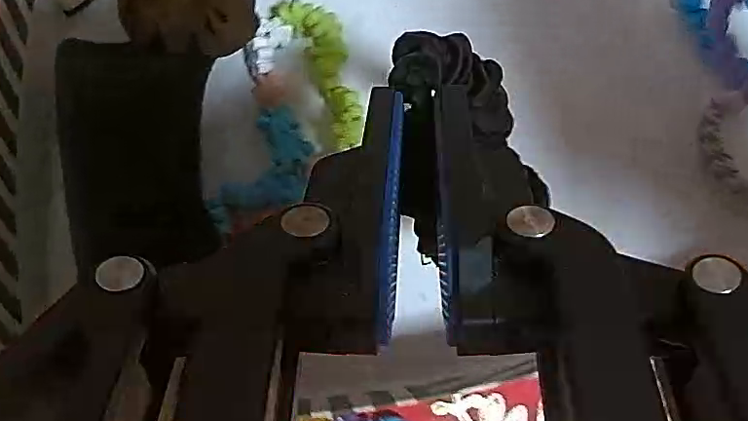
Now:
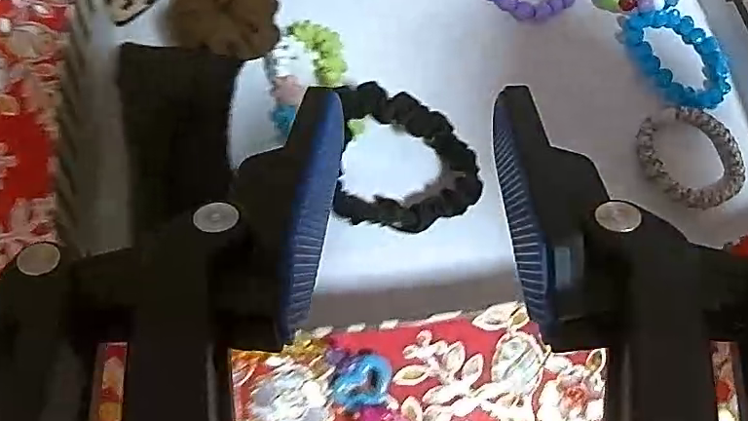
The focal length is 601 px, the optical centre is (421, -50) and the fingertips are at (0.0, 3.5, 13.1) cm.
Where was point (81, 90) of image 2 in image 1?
[18, 103]
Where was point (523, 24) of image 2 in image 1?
out of view
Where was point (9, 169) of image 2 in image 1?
out of view
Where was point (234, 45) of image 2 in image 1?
[197, 39]
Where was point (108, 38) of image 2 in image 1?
[49, 35]
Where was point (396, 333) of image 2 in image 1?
[421, 389]
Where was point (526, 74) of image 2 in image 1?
[560, 54]
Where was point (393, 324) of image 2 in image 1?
[415, 379]
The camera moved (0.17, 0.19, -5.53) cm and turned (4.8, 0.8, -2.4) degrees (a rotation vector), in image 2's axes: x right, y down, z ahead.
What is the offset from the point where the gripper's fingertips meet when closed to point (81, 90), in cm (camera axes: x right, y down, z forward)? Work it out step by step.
In image 1: (18, 103)
Lens distortion: too large to triangulate
Estimated depth ≈ 19.9 cm
Right of the camera ≈ -13.0 cm
Down from the camera ≈ 5.3 cm
Offset = (right, down, depth) − fingertips = (-13.0, 5.3, 19.9) − (0.0, 3.5, 13.1) = (-13.0, 1.8, 6.8) cm
Would closing now pinch that exact spot? no
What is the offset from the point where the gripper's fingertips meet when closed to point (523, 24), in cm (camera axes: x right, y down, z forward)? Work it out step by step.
In image 1: out of view, so can't triangulate
Estimated depth ≈ 29.2 cm
Right of the camera ≈ 5.1 cm
Down from the camera ≈ 3.7 cm
Offset = (right, down, depth) − fingertips = (5.1, 3.7, 29.2) − (0.0, 3.5, 13.1) = (5.1, 0.2, 16.1) cm
Would closing now pinch that exact spot? no
